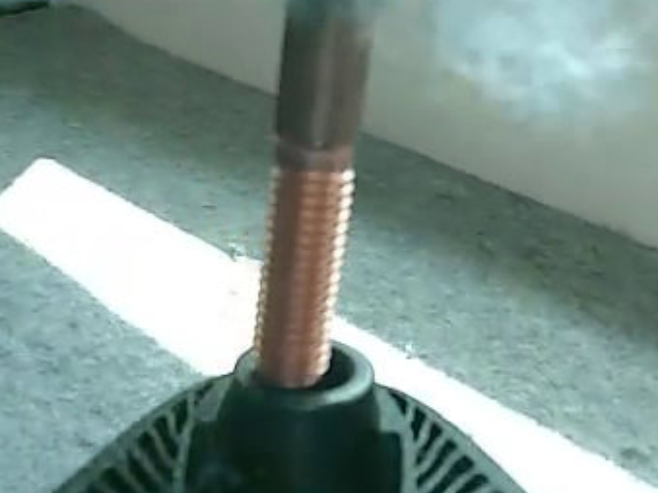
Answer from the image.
- distance from camera to the spot at <292, 103>?
- Approximately 0.101 m
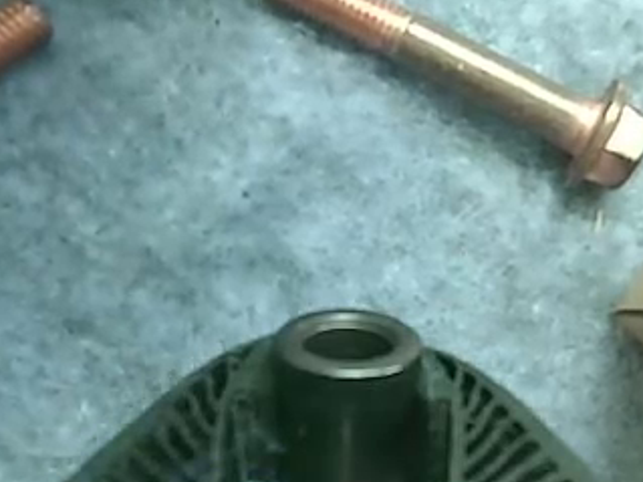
- distance from camera to the spot at <545, 184>?
- Approximately 0.161 m
